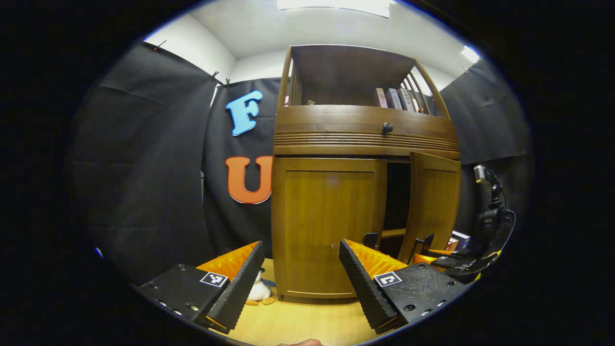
From the lens, the spot at column 201, row 272 is about 6.2 centimetres away.
The range from the camera to the spot at column 287, row 166 is 33.3 centimetres.
Of the spot at column 384, row 83 and the spot at column 279, row 131, the one nearer the lens is the spot at column 279, row 131.
Measured from the camera, the spot at column 244, row 202 is 76.4 centimetres away.
The estimated depth of the spot at column 286, row 228 from the camera is 33.7 centimetres.
The spot at column 199, row 134 lies at roughly 66.4 centimetres from the camera.
